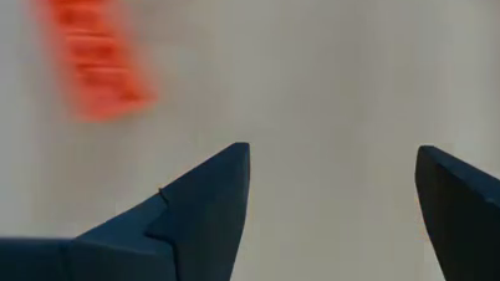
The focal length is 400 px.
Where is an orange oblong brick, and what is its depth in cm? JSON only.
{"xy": [80, 11], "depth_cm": 20.8}
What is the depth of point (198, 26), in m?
0.23
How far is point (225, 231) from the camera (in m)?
0.08
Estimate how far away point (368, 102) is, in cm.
25.9
